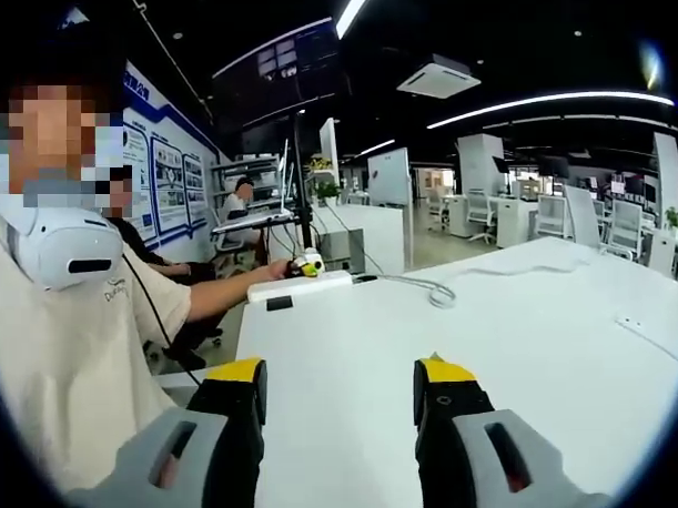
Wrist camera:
Relative to the camera, is the spot at x=473, y=426 farther off than the spot at x=476, y=163?
A: Yes
B: No
B
In this photo, does the spot at x=262, y=140 lie less than 0.6 m from the point the shot was taken from?
A: Yes
B: No
B
Could you check which is nearer to the camera, the spot at x=408, y=357 or the spot at x=350, y=297?
A: the spot at x=350, y=297
B: the spot at x=408, y=357
B
Give me the range from the camera to the spot at x=205, y=122.
A: 5.47 m
B: 1.38 m
C: 3.46 m
D: 2.18 m
C
What depth does the camera see the spot at x=400, y=195 at?
A: 2.32 m
B: 3.36 m
C: 1.11 m
D: 1.61 m
A
